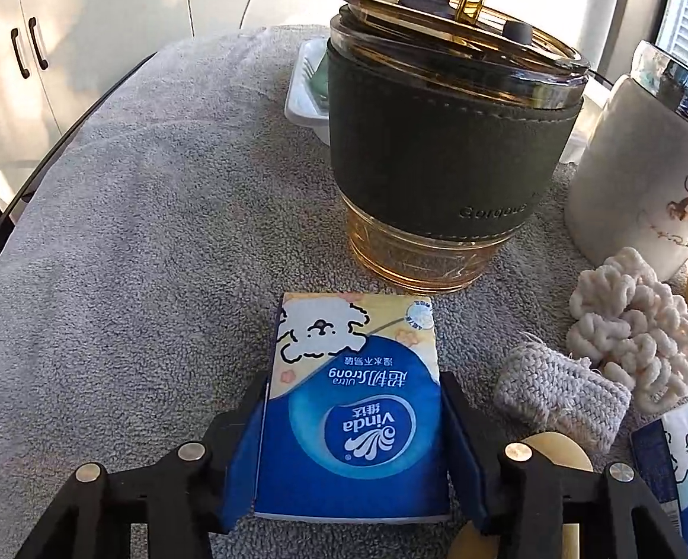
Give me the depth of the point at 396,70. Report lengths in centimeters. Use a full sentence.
Along the camera's viewing axis, the point at 396,70 is 8.1 cm out.

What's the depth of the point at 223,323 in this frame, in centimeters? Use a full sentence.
Along the camera's viewing axis, the point at 223,323 is 14.3 cm out.

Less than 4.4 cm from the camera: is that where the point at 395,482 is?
nope

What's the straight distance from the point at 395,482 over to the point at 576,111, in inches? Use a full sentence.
The distance from the point at 395,482 to the point at 576,111 is 4.7 in.

